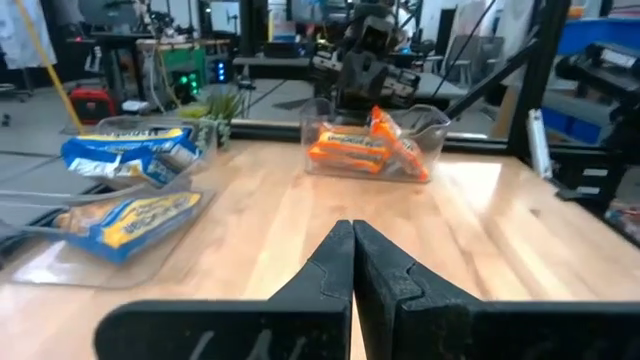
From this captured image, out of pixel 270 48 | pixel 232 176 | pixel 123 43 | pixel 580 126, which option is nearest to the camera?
pixel 232 176

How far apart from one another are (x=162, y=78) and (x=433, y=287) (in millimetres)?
4862

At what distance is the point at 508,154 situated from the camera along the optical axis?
713 millimetres

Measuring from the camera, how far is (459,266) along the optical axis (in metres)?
0.356

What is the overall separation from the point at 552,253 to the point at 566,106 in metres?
2.700

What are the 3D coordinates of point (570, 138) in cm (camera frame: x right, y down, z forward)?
(185.6, -33.5, 240.0)

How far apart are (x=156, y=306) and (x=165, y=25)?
16.461ft

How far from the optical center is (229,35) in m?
5.245

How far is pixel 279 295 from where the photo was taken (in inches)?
2.43

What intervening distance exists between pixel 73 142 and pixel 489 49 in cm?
545.1

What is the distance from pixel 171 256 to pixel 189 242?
29 millimetres

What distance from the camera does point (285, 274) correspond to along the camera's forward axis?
0.332 m

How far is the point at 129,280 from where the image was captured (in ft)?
1.026

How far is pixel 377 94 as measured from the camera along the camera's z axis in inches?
20.55

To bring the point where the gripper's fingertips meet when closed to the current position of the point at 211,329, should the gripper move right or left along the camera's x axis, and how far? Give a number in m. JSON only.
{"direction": "left", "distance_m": 0.022}

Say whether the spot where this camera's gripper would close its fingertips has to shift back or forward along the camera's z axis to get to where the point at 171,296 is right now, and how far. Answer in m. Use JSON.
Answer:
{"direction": "forward", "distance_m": 0.188}

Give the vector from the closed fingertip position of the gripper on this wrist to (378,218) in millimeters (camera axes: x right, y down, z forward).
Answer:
(66, 29, 334)

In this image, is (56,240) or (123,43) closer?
(56,240)

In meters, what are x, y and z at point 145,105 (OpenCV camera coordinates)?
(-2.140, -0.939, 3.888)

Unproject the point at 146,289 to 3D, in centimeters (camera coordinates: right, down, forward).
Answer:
(-16.7, 10.1, 30.4)

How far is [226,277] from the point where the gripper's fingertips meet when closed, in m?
0.251

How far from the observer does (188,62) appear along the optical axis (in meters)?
4.615

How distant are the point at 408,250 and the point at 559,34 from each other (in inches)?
21.49

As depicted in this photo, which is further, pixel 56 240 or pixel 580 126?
pixel 580 126

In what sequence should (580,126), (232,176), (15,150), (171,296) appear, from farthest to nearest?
(15,150), (580,126), (232,176), (171,296)

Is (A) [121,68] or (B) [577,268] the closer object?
(B) [577,268]

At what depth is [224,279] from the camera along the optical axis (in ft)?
1.058
